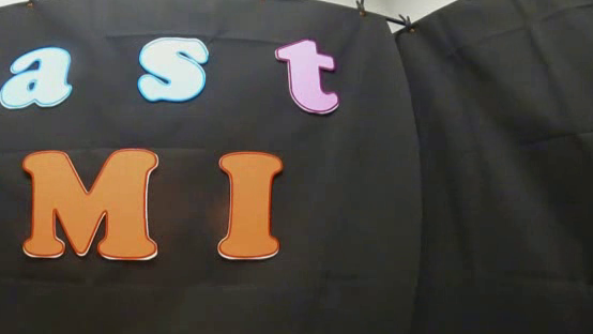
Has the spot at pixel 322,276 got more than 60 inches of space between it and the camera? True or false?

False.

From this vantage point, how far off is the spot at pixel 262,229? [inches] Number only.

34.0

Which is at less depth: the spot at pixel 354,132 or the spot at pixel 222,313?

spot at pixel 222,313

